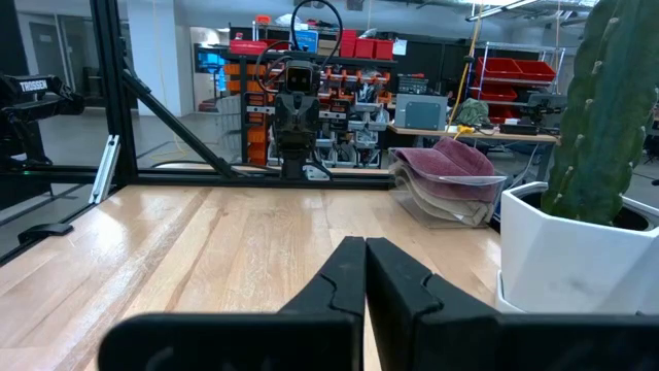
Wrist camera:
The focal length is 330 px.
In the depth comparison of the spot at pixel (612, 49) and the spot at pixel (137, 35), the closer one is the spot at pixel (612, 49).
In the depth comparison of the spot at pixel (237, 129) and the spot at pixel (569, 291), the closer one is the spot at pixel (569, 291).
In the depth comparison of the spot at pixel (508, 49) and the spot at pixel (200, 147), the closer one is the spot at pixel (200, 147).
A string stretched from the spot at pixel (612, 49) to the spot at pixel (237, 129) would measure 2.9 metres.
